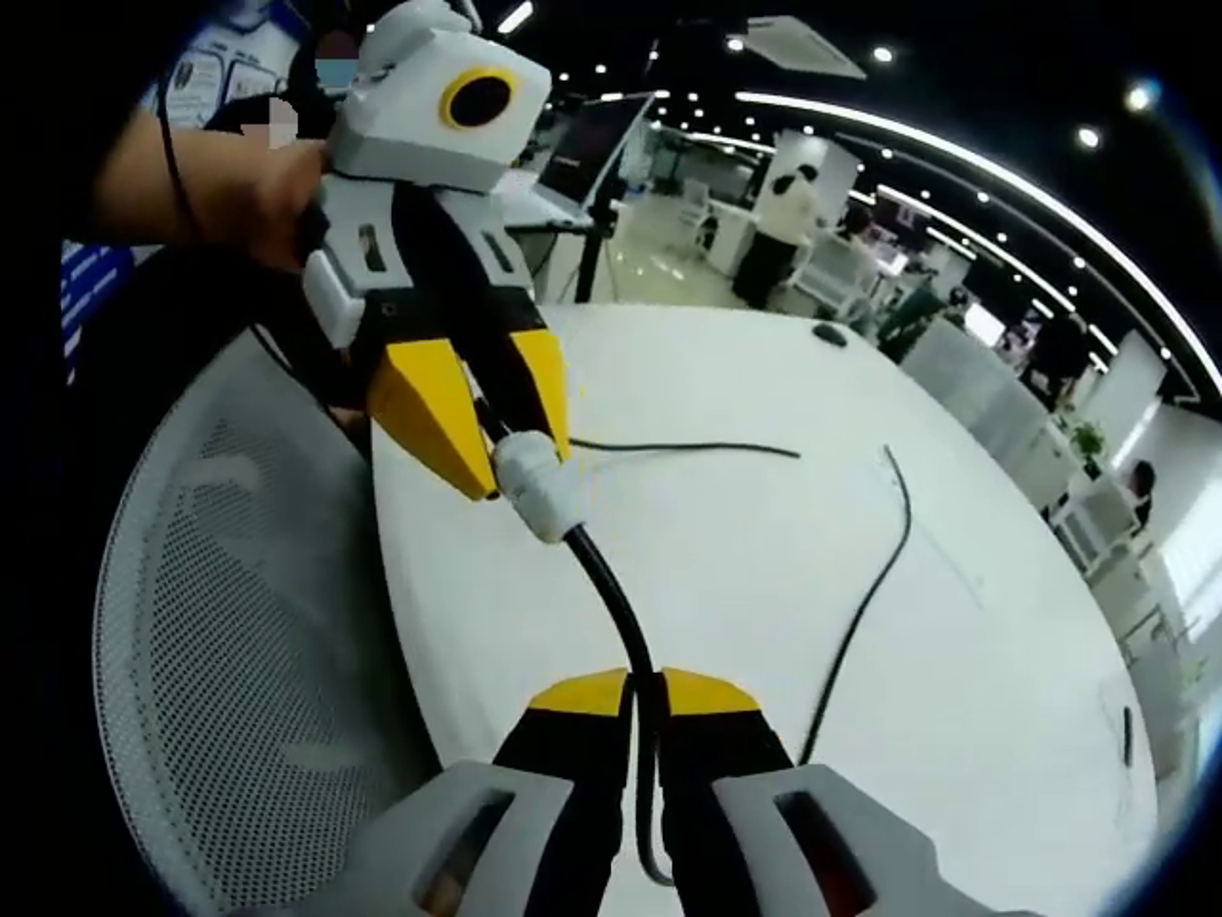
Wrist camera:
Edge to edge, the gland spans 0.7 inches.
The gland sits 4.2 inches from the camera.
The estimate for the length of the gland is 1.2 inches.
